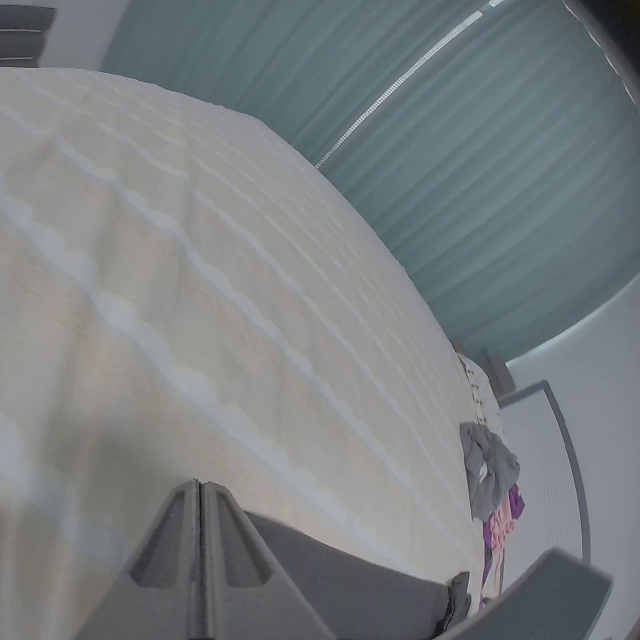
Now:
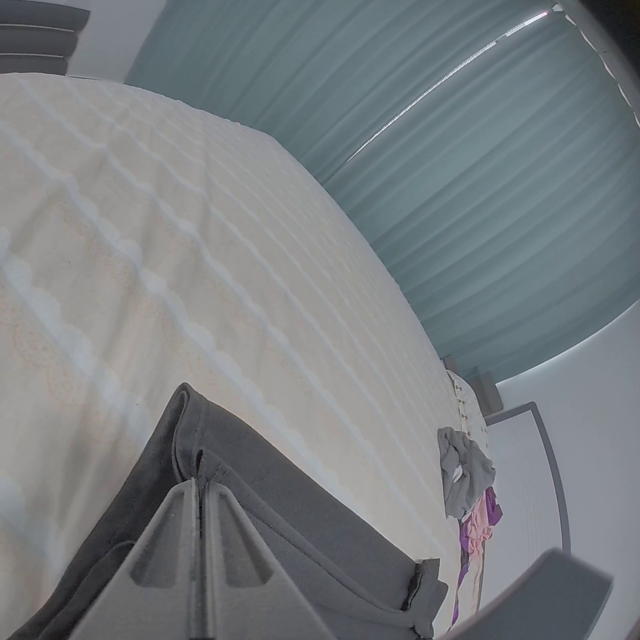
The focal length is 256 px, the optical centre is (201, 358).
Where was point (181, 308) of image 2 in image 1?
[161, 348]
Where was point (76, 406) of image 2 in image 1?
[10, 542]
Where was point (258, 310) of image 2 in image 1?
[270, 328]
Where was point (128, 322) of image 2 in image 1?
[76, 389]
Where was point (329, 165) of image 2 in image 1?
[320, 147]
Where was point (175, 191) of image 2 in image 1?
[148, 177]
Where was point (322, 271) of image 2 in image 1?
[334, 263]
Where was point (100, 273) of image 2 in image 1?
[30, 311]
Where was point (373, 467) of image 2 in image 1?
[409, 497]
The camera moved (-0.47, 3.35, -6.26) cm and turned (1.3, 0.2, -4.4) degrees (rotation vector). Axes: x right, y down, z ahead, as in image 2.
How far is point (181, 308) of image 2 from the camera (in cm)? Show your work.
Same point in image 1: (161, 348)
Lens distortion: small
With the camera's turn undone = (161, 348) rotated by (-1.3, -0.2, 4.4) degrees = (161, 351)
Parallax in y = 351 - 308 = 43 px
Pixels from centre = 351 - 358 = -7 px
Depth = (focal length × move down - pixels from centre × move ahead) / parallax = (256 × 3.35 - (-7) × (-6.26)) / 43 = (857.6 - 43.82) / 43 = 813.78 / 43 = 18.9 cm
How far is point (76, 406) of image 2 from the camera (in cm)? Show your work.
Same point in image 1: (10, 542)
Lens distortion: too large to triangulate
Depth by eye ≈ 12.2 cm
